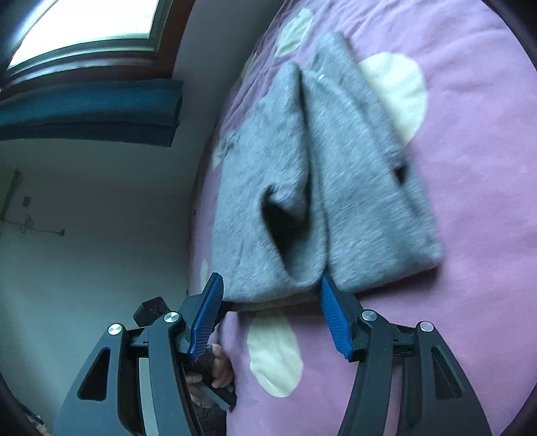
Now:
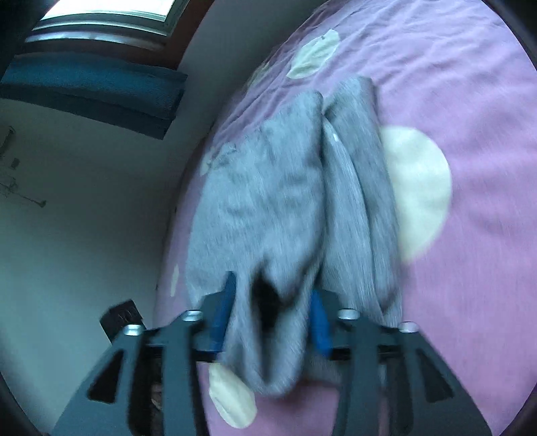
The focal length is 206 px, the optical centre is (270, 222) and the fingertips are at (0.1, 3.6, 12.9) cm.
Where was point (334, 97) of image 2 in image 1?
[315, 54]
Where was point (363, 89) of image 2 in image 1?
[336, 38]
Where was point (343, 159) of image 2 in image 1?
[331, 87]
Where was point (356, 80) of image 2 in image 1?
[330, 34]
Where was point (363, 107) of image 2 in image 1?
[338, 47]
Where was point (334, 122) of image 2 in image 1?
[319, 70]
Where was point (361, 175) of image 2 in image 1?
[348, 90]
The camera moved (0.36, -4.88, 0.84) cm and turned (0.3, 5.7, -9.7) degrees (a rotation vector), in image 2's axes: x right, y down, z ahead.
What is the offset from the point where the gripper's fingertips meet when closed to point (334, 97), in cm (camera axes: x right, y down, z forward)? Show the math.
In image 1: (315, 54)
Lens distortion: too large to triangulate
Depth by eye ≈ 14.4 cm
Right of the camera ≈ 5.5 cm
Down from the camera ≈ -10.6 cm
Offset = (right, down, depth) − fingertips = (5.5, -10.6, 14.4) − (0.1, 3.6, 12.9) = (5.4, -14.2, 1.5) cm
Between the fingers? no
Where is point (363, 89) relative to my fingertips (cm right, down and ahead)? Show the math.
In image 1: (336, 38)
Lens distortion: too large to triangulate
Depth by eye ≈ 11.8 cm
Right of the camera ≈ 6.9 cm
Down from the camera ≈ -9.9 cm
Offset = (right, down, depth) − fingertips = (6.9, -9.9, 11.8) − (0.1, 3.6, 12.9) = (6.8, -13.5, -1.1) cm
Between the fingers? no
